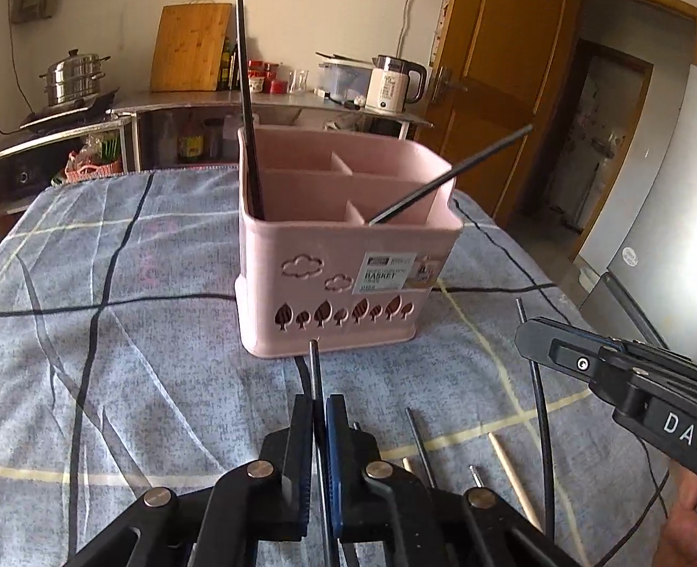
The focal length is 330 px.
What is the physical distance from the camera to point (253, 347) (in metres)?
0.233

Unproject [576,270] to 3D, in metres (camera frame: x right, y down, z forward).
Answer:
(1.970, -0.164, 2.374)

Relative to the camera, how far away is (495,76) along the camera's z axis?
4.000 feet

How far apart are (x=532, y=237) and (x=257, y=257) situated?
2935 millimetres

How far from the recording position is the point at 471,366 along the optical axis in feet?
0.871

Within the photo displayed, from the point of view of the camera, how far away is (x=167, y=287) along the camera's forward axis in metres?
0.264

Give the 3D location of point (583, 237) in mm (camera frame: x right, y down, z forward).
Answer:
(2089, -460, 2382)

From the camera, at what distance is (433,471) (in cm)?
18.8

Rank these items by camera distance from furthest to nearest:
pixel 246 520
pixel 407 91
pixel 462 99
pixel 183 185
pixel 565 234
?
pixel 565 234 → pixel 462 99 → pixel 407 91 → pixel 183 185 → pixel 246 520

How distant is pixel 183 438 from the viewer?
16.9 centimetres

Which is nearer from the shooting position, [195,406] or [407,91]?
[195,406]

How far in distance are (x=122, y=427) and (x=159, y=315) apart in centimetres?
10.1

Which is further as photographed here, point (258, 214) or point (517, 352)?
point (517, 352)

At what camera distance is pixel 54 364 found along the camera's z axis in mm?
172

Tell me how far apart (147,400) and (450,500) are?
0.195 meters

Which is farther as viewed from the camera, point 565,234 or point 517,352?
point 565,234

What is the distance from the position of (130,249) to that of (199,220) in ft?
0.298

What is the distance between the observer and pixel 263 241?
0.178m

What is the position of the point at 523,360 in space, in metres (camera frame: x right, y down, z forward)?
(0.172, 0.070, 0.284)

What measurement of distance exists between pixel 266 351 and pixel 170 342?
0.247ft

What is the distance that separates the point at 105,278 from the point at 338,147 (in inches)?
9.48

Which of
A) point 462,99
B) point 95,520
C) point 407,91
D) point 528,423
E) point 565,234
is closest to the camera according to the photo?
point 95,520

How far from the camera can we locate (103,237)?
0.298 m
